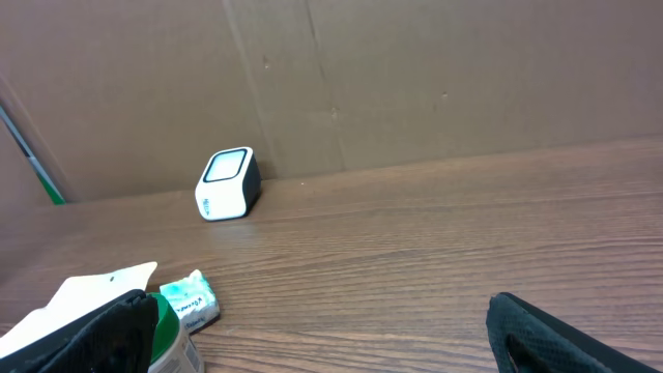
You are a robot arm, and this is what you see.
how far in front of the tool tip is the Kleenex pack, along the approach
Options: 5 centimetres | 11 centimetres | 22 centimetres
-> 22 centimetres
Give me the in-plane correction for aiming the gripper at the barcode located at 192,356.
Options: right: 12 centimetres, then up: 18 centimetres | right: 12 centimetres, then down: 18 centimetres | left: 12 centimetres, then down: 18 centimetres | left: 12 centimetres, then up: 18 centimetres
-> left: 12 centimetres, then down: 18 centimetres
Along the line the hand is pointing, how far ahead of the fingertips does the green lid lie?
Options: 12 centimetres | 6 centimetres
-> 12 centimetres
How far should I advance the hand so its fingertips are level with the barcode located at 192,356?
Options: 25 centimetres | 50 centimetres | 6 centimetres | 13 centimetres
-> 13 centimetres
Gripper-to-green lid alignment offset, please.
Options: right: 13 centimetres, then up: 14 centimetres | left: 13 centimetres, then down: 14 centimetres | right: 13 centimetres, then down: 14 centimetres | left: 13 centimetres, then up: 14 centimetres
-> left: 13 centimetres, then down: 14 centimetres
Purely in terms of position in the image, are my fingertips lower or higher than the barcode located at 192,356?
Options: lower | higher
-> higher
